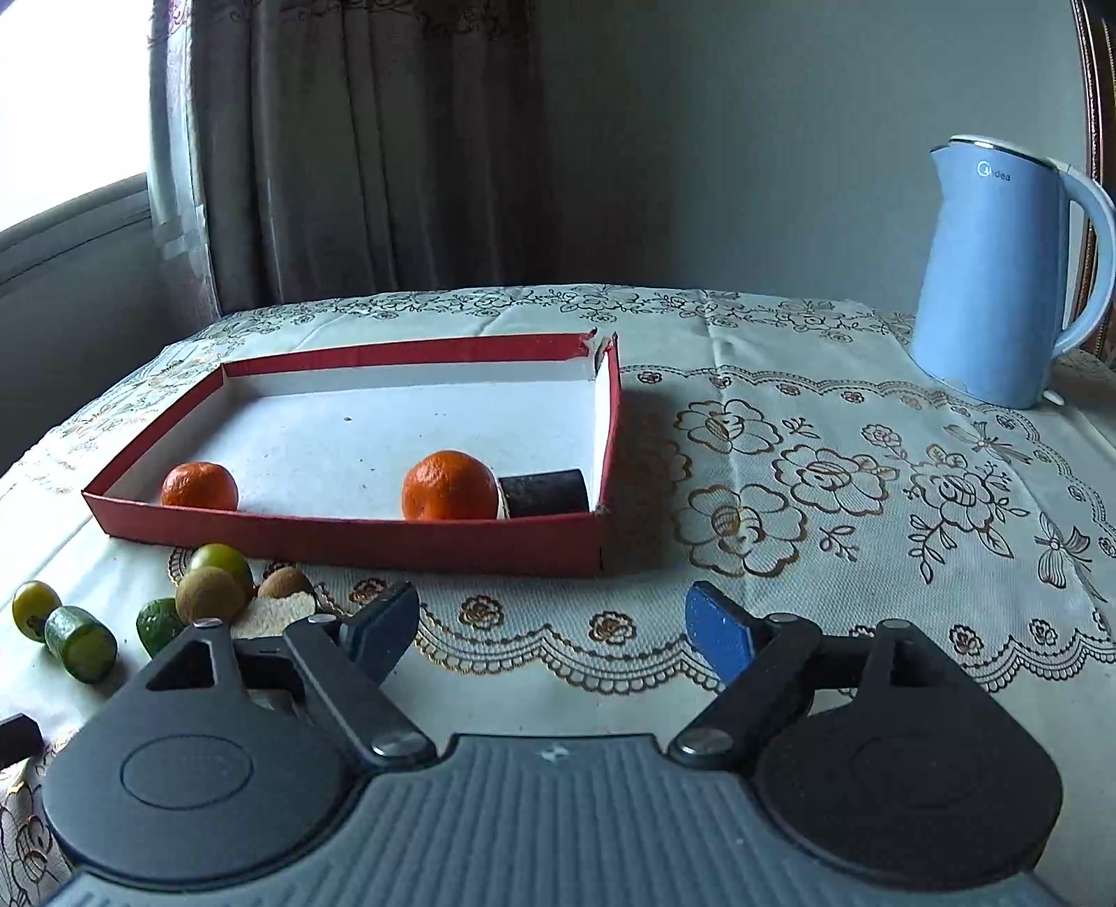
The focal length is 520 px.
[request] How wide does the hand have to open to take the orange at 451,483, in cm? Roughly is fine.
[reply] 4 cm
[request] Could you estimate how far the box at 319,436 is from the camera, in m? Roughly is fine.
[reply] 0.32 m
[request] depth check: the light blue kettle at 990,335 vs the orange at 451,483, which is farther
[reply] the light blue kettle
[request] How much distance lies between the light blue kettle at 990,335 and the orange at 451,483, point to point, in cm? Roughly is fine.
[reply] 44 cm
